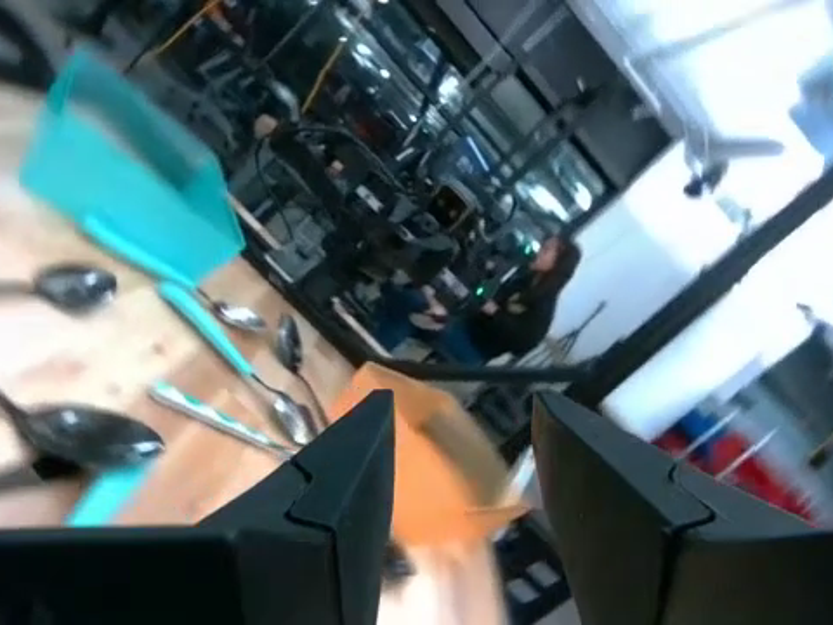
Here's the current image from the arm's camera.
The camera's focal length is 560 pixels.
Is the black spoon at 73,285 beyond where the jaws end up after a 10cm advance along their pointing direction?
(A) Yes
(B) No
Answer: A
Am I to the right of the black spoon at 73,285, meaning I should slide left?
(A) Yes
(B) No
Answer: A
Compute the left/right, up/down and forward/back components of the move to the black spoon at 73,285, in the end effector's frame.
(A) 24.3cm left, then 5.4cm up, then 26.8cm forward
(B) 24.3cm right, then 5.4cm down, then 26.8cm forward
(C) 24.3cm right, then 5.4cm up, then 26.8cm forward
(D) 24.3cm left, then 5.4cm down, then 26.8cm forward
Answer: D
